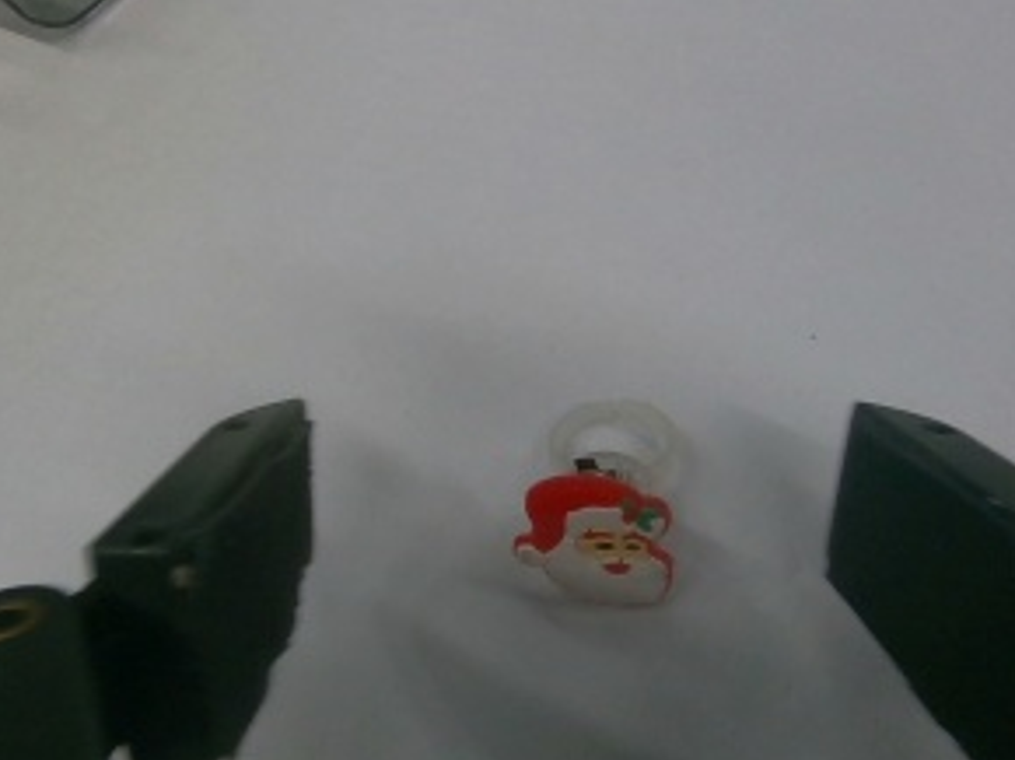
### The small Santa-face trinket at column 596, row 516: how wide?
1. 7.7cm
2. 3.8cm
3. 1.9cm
3

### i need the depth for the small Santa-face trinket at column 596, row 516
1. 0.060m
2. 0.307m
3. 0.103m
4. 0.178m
3

